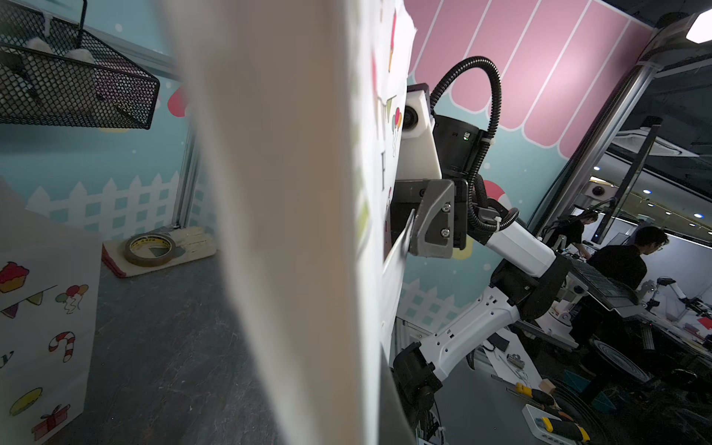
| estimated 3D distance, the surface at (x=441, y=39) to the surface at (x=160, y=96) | 69.7 cm |
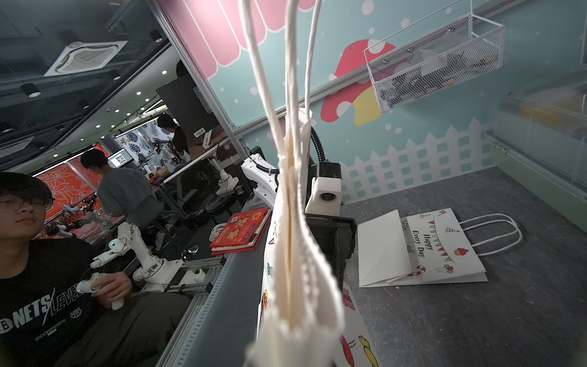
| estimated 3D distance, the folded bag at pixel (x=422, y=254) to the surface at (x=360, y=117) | 43.0 cm |
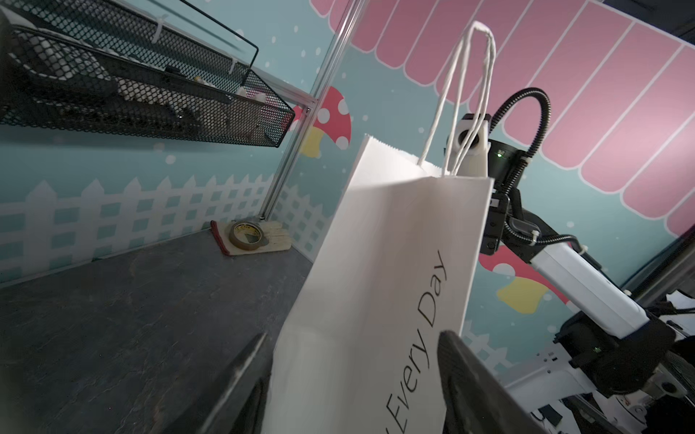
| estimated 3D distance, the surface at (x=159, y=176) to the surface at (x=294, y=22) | 46.2 cm |
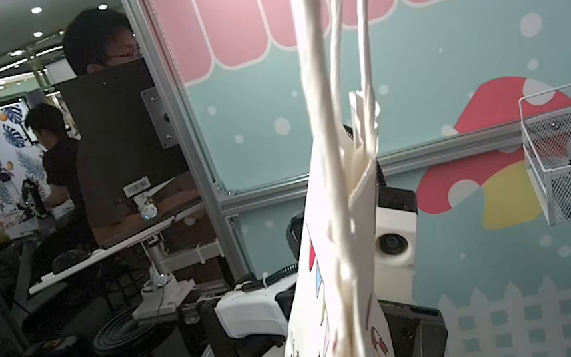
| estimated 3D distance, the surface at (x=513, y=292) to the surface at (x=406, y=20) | 48.1 cm |
